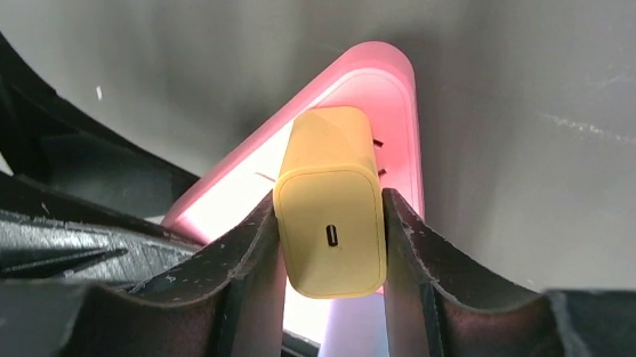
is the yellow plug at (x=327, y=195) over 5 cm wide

No

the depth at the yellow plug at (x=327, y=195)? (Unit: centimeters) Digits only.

12

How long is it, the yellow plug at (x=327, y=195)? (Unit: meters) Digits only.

0.06

